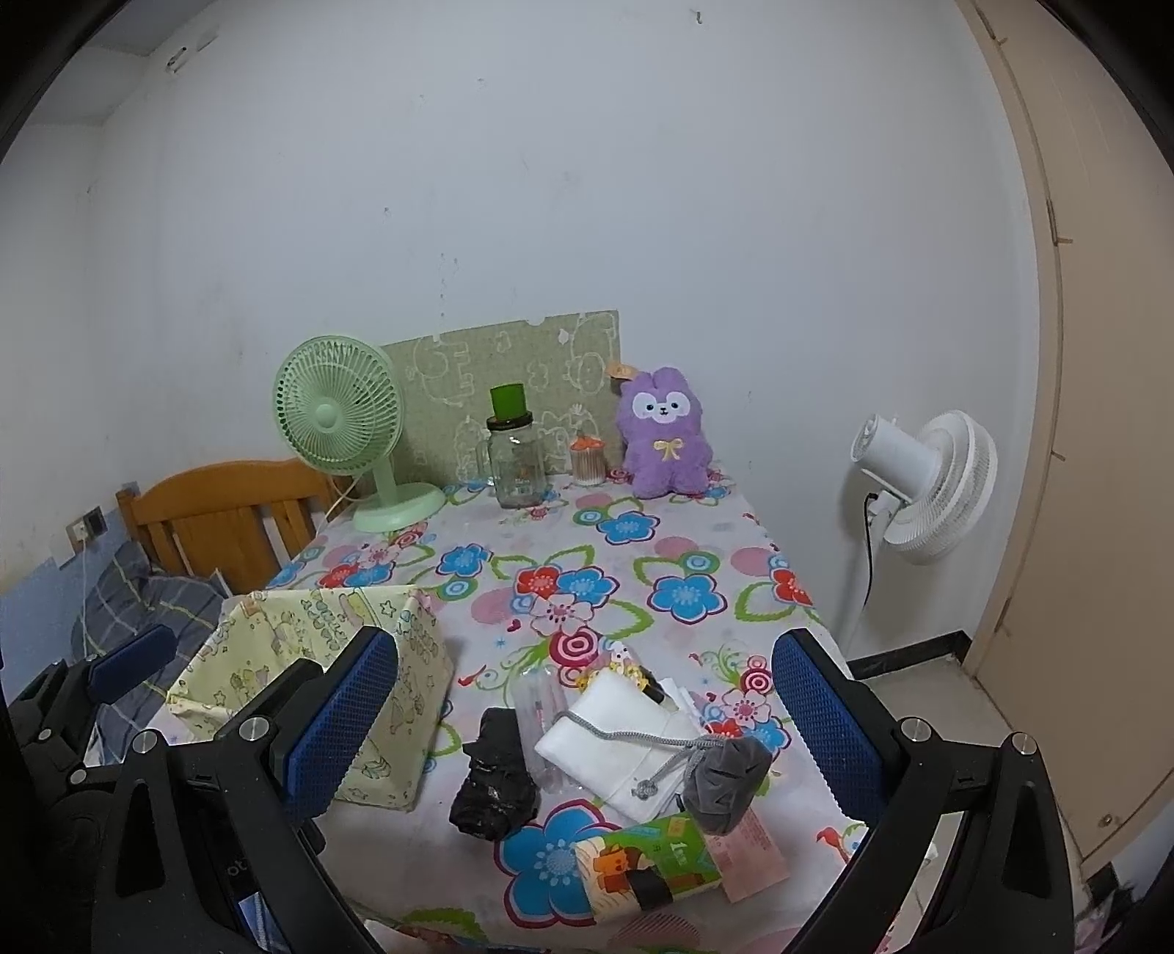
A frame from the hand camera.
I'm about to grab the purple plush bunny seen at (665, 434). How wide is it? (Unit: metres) 0.131 metres
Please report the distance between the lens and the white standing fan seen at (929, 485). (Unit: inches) 23.9 inches
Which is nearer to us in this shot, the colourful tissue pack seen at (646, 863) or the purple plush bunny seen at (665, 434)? the colourful tissue pack
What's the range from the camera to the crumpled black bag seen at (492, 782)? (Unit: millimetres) 244 millimetres
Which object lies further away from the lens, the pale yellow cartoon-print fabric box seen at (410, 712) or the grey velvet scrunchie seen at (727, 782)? the pale yellow cartoon-print fabric box
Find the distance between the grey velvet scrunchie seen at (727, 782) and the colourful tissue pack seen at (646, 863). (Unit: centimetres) 6.5 centimetres
